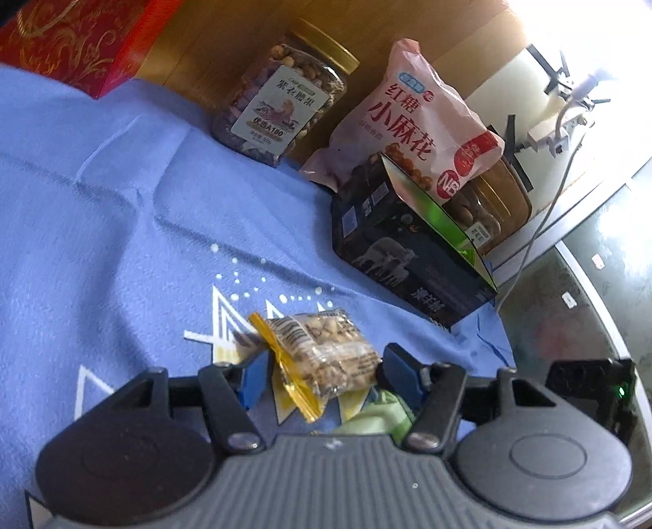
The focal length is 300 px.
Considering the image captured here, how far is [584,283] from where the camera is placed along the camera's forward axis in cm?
50.1

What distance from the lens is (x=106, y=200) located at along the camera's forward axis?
128 mm

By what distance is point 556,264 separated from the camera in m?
0.56

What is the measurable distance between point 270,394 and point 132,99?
27.5cm

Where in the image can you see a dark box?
(404, 252)

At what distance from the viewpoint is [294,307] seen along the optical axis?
0.20 m

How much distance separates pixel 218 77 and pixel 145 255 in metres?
0.28

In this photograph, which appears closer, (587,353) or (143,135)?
(143,135)

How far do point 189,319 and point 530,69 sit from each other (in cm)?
56.7

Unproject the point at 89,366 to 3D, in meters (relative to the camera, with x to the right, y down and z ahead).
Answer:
(-0.094, 0.034, 0.086)

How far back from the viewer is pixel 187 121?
9.50 inches

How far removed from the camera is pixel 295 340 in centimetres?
14.7

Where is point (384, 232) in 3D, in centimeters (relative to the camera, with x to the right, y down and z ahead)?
(4.6, -4.2, 26.8)

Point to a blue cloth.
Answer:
(102,204)

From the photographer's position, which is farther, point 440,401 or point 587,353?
point 587,353

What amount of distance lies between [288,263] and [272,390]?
0.09m

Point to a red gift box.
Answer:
(69, 41)

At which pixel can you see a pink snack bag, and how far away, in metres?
[420,118], 0.321 metres

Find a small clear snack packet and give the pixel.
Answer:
[326, 350]

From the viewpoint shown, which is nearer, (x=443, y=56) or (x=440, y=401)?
(x=440, y=401)

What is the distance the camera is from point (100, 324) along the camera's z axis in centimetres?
9.8

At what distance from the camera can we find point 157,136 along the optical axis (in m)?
0.19
